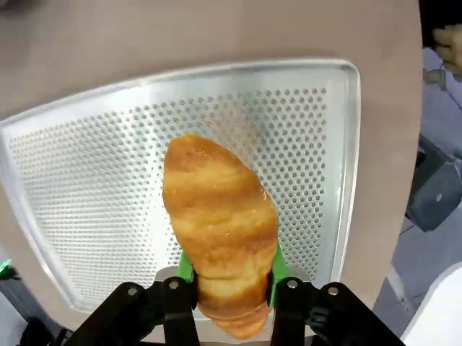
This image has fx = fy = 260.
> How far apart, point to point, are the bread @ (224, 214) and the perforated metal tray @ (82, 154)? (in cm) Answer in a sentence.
Measured in 3D, the distance from the bread @ (224, 214) to the perforated metal tray @ (82, 154) is 20.1 cm.
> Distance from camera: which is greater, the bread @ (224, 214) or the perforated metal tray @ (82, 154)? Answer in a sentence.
Comparing the bread @ (224, 214) with the perforated metal tray @ (82, 154), the object at greater depth is the perforated metal tray.
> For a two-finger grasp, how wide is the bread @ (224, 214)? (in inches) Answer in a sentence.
Edge to edge, the bread @ (224, 214) spans 1.7 in.
